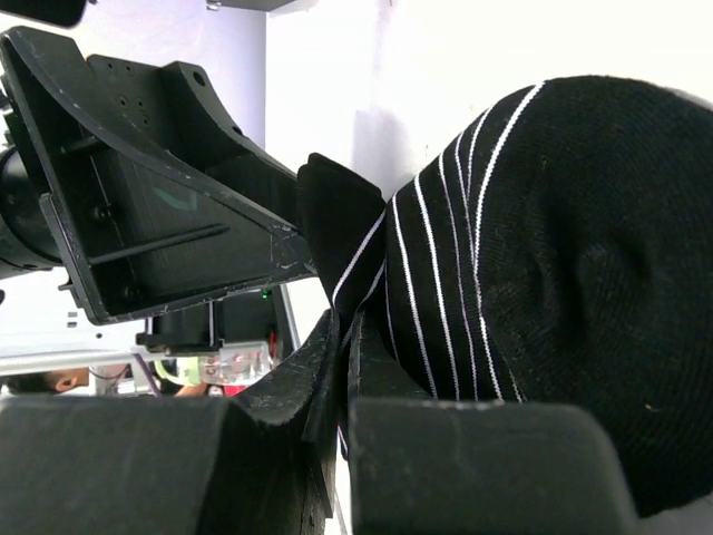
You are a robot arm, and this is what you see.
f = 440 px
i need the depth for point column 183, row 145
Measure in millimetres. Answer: 208 millimetres
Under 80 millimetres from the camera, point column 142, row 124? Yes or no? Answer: no
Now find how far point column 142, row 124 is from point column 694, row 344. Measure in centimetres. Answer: 20.7 centimetres
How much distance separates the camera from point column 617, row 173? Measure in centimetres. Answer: 6.7 centimetres
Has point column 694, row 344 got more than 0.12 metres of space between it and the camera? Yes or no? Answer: no
